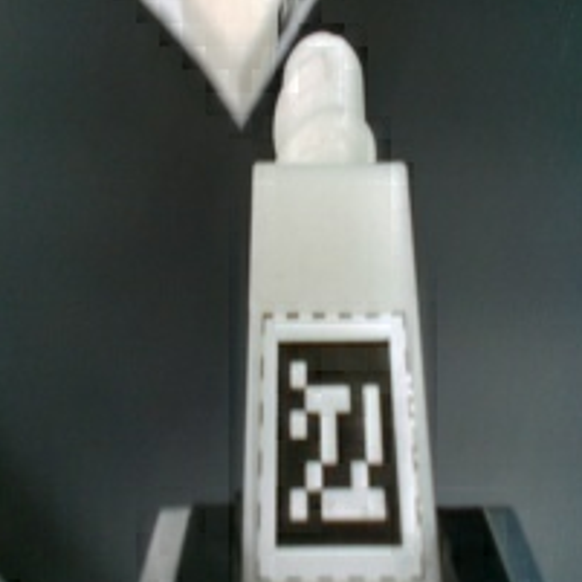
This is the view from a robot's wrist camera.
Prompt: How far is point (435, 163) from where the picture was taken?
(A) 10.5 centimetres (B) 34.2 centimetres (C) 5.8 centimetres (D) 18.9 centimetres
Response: (D)

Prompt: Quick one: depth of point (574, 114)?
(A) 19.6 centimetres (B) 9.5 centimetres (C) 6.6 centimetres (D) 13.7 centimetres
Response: (A)

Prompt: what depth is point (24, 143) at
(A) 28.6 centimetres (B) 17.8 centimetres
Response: (B)

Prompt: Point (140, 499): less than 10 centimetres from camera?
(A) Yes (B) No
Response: (B)

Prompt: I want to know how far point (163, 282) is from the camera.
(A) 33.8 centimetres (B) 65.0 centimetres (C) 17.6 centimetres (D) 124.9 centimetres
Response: (C)

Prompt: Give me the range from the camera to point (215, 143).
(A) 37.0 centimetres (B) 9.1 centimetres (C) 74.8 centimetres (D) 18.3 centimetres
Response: (D)

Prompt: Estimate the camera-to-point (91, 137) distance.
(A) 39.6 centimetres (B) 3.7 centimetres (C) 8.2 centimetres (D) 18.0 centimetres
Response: (D)

